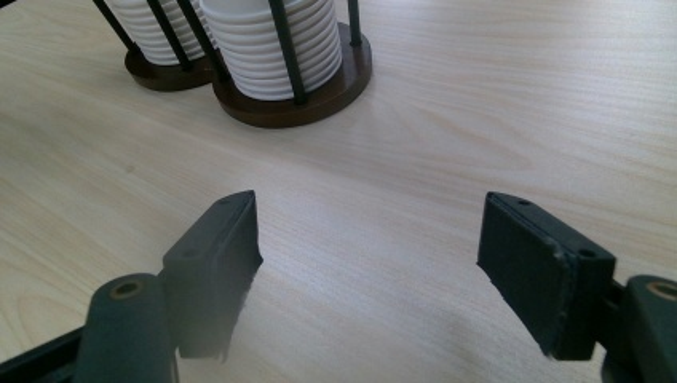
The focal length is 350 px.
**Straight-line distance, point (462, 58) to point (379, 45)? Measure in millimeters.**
59

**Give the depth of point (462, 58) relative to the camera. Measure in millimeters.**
223

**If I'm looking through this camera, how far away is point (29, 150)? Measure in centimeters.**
23.5

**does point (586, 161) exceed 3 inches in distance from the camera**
Yes.

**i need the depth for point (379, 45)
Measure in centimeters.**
24.6

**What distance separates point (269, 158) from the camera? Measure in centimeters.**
19.5

